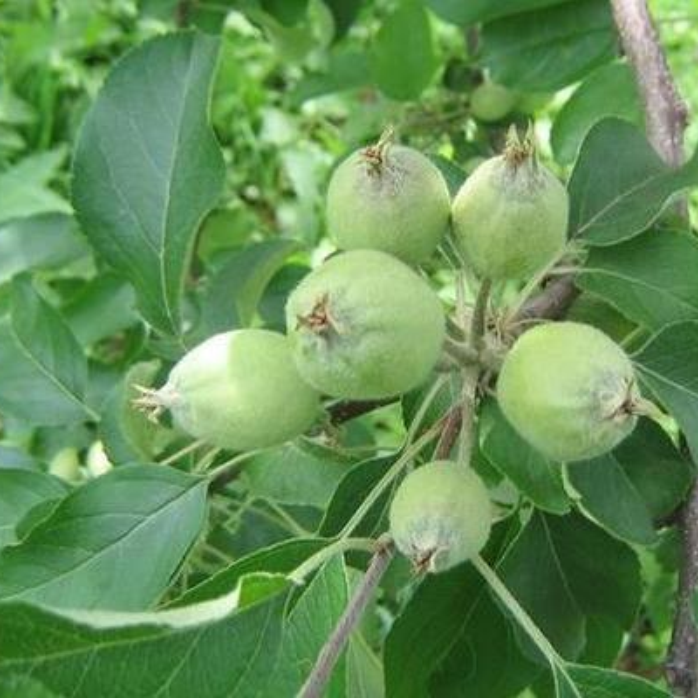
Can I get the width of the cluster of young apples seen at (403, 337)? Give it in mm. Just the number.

81

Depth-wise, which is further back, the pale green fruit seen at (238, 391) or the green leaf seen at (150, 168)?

green leaf

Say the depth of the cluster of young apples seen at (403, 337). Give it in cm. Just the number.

31.7

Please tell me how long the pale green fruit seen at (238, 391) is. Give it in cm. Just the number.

3.0

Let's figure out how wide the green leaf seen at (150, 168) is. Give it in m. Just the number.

0.030

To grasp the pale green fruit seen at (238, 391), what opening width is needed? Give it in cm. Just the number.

2.1

